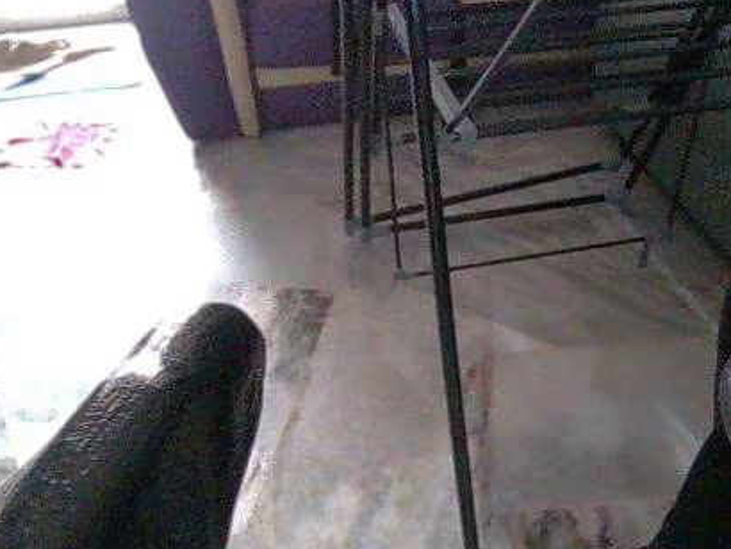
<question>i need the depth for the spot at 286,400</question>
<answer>106.7 cm</answer>
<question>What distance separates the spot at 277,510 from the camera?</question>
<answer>92.3 cm</answer>
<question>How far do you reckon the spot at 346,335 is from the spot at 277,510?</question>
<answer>32.0 cm</answer>
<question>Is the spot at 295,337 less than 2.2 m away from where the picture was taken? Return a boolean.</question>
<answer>true</answer>
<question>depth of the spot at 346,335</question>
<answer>115.9 cm</answer>
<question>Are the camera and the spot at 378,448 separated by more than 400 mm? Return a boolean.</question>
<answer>true</answer>
